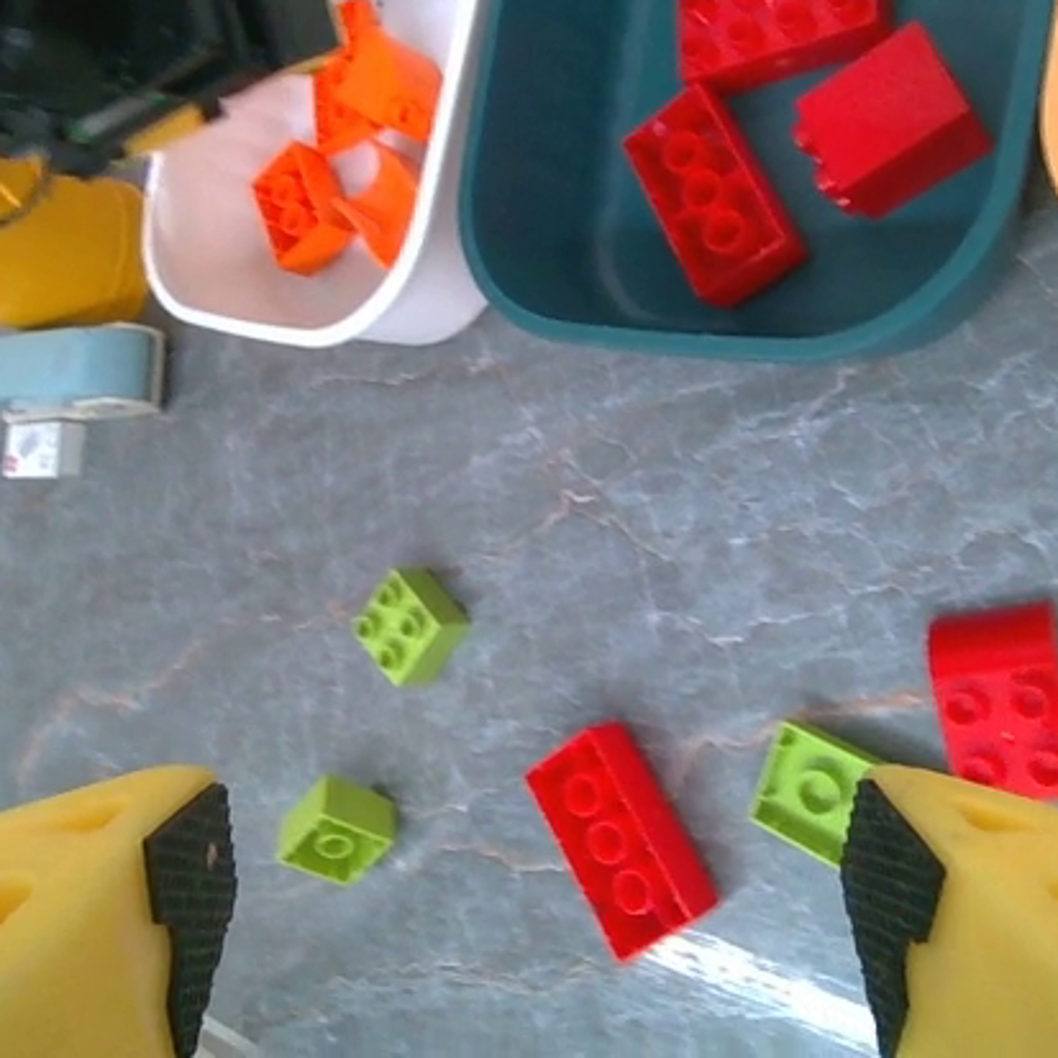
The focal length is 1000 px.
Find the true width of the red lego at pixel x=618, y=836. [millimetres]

38 millimetres

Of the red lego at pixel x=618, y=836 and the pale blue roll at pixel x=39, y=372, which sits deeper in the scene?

The pale blue roll

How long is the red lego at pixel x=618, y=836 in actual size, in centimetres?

6.4 centimetres

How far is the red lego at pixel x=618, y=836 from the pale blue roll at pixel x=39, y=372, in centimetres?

35.0 centimetres

